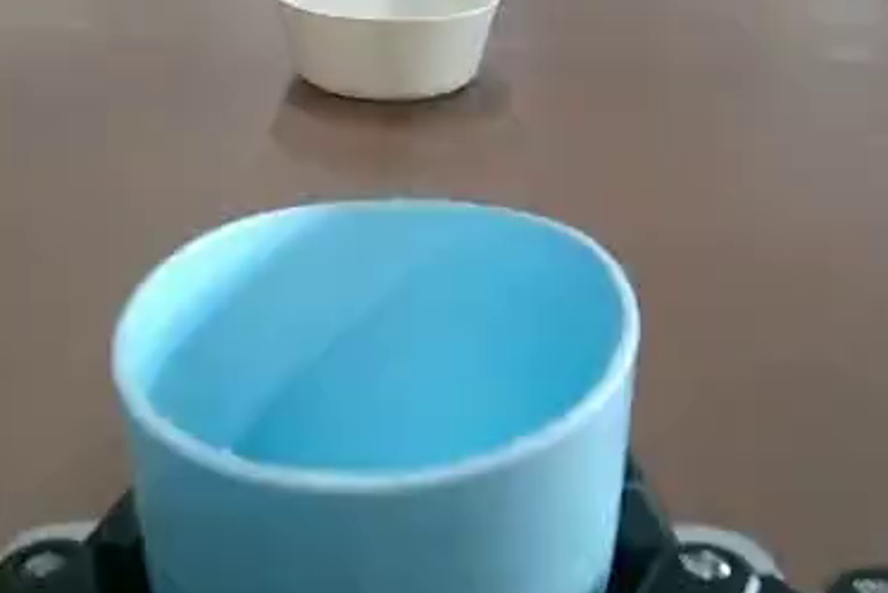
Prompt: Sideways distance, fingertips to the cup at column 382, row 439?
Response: 0.5 centimeters to the left

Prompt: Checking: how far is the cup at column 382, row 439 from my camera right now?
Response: 16.2 centimeters

